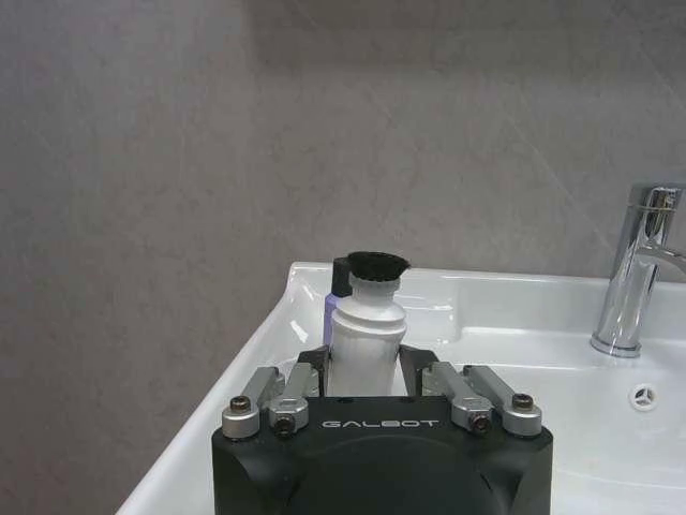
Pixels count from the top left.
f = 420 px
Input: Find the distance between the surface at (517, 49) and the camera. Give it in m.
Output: The camera is 0.477 meters from the surface at (517, 49).
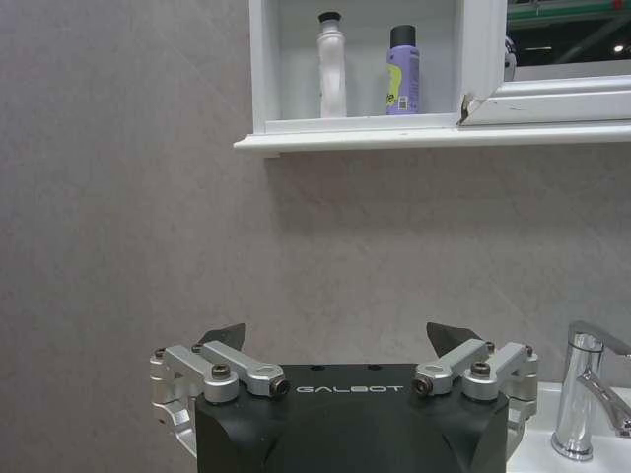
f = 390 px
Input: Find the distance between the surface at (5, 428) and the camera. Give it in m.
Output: The camera is 0.799 meters from the surface at (5, 428).
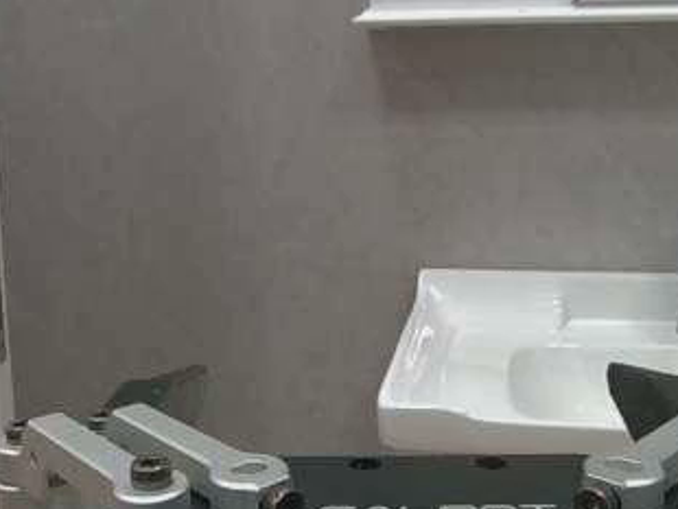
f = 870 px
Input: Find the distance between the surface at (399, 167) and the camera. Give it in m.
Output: The camera is 1.264 meters from the surface at (399, 167).
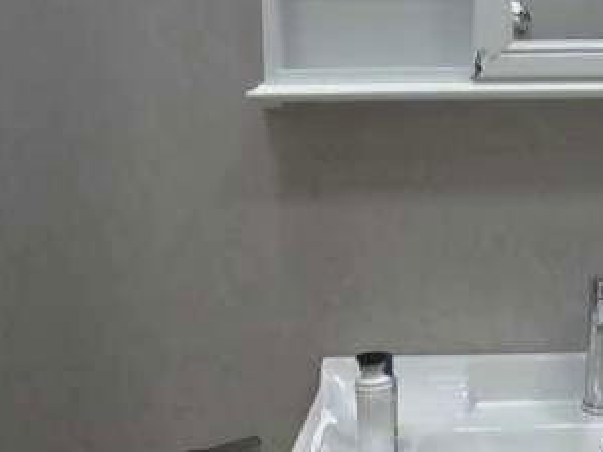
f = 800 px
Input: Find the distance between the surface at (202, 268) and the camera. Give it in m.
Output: The camera is 1.161 meters from the surface at (202, 268).
